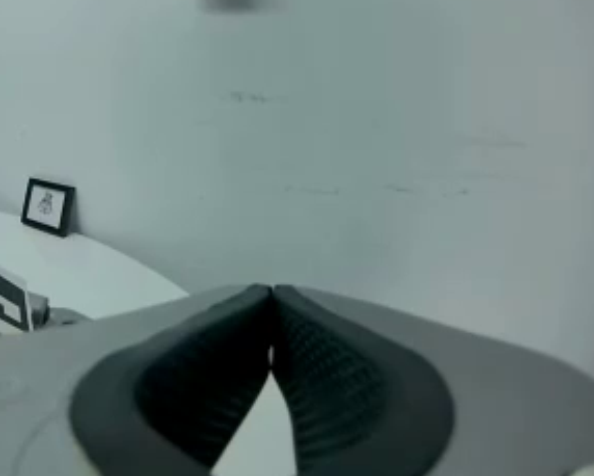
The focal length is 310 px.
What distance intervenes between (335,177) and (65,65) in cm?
61.0

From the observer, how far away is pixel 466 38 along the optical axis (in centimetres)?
39.8

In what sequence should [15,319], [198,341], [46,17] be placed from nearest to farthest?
[198,341]
[15,319]
[46,17]

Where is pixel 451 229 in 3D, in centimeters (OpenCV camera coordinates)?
(26.8, -0.4, 53.3)

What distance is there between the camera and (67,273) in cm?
52.5

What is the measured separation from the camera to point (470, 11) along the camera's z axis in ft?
1.241

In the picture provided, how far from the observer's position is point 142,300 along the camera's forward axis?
50.6 centimetres

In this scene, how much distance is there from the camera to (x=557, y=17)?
0.359 meters

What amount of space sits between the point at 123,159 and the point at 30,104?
1.016 feet

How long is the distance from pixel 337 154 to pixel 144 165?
14.47 inches

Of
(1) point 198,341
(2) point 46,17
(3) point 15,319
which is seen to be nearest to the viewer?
(1) point 198,341

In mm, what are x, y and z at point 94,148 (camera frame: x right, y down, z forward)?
(-421, -162, 559)

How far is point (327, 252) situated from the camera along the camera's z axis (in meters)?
0.575

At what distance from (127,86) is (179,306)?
574mm

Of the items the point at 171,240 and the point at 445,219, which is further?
the point at 171,240

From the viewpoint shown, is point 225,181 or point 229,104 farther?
point 225,181

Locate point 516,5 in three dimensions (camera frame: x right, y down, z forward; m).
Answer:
(0.376, -0.345, 0.362)

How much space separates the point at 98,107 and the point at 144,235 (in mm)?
282

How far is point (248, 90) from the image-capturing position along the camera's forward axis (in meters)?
0.473

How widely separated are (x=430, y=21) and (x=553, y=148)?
0.309 m

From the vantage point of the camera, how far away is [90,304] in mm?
474

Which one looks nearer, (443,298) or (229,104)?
(229,104)

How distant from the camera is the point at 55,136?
56.3 centimetres
